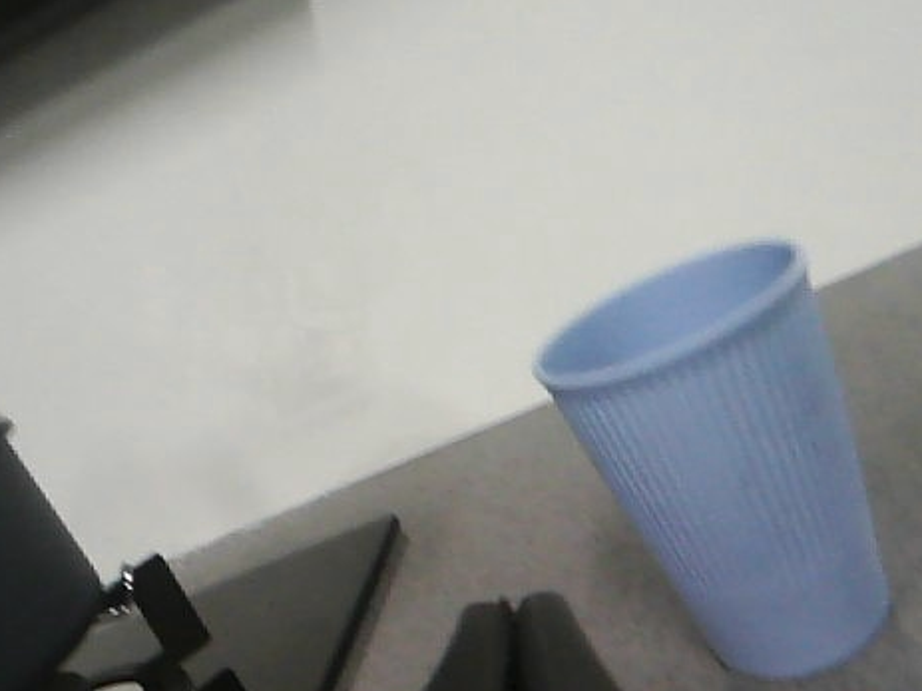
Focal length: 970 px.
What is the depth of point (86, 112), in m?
0.577
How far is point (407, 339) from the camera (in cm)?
61.3
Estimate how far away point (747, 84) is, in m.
0.548
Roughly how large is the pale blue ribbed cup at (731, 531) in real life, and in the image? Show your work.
Real size ~ 12.5 cm
Opposite edges: (658, 275), (772, 675)
Size in pixels = sqrt((772 - 658)**2 + (675 - 275)**2) = 416 px
